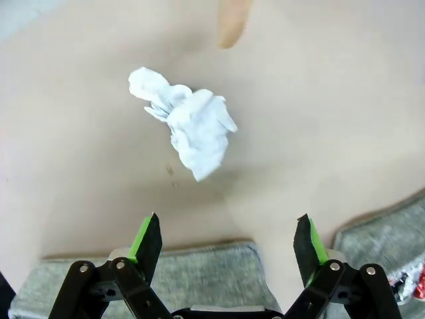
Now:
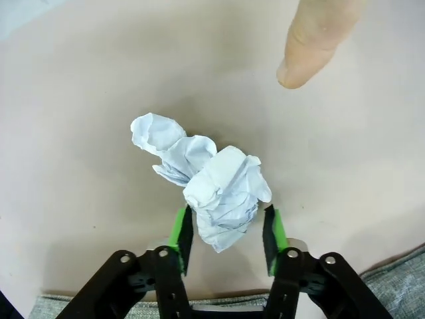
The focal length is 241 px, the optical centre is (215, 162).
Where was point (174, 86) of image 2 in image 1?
[160, 52]
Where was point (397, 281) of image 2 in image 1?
[375, 231]
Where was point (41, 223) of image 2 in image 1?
[45, 180]
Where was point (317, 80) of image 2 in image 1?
[270, 44]
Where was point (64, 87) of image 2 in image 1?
[76, 57]
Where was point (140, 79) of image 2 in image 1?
[135, 49]
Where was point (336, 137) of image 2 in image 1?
[291, 89]
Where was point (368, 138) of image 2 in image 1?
[321, 90]
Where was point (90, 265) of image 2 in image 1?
[86, 218]
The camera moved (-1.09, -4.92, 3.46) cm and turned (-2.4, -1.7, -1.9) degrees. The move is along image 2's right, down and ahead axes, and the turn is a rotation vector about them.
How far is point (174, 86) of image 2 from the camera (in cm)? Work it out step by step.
In image 1: (160, 52)
Lens distortion: too large to triangulate
Depth by eye ≈ 13.3 cm
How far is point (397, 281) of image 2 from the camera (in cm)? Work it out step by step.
In image 1: (375, 231)
Lens distortion: too large to triangulate
Depth by eye ≈ 17.0 cm
